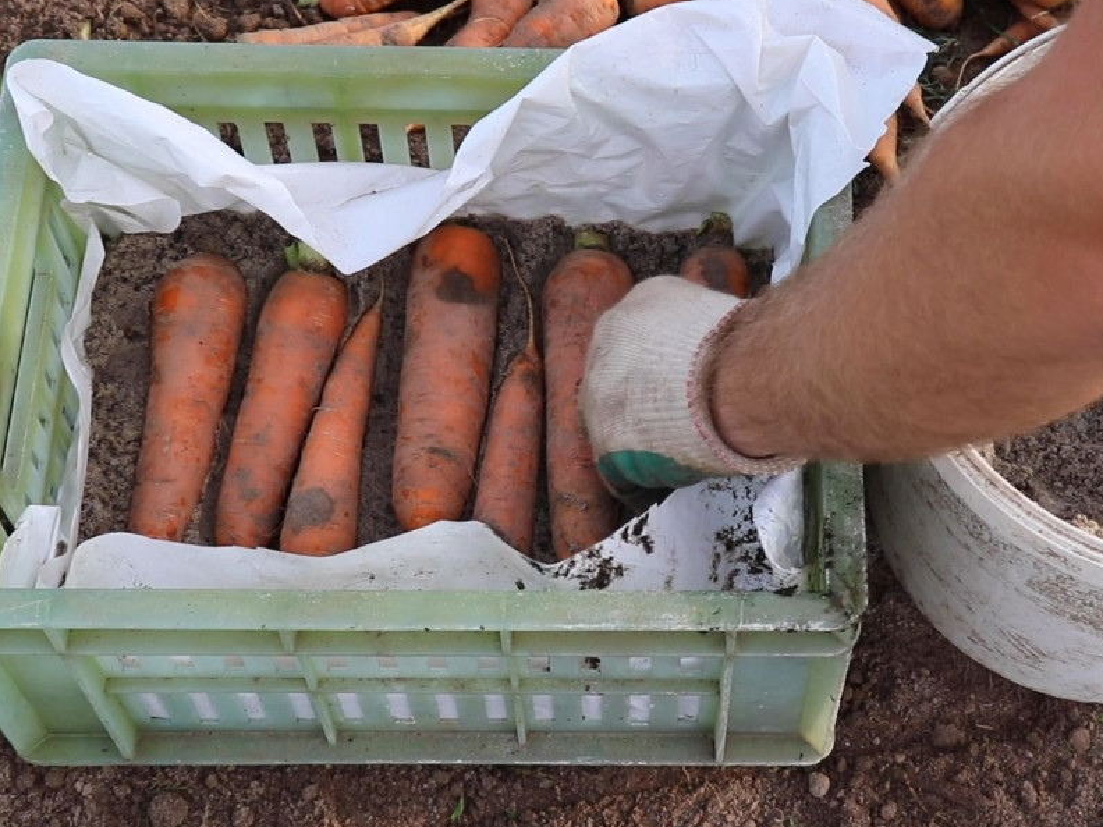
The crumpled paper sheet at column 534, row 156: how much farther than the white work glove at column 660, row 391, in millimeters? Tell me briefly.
Just about 161 mm.
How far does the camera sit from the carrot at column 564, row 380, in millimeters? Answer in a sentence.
It's 1132 mm away.
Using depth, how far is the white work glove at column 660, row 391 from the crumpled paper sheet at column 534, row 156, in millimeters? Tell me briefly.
Estimated: 210 mm.
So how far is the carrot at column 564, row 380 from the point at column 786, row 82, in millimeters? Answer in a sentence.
I get 189 mm.
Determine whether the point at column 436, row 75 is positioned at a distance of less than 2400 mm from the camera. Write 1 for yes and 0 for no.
1
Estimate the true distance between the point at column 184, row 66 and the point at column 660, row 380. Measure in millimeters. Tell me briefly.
roughly 296 mm
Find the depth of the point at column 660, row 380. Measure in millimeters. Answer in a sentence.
Its depth is about 959 mm.
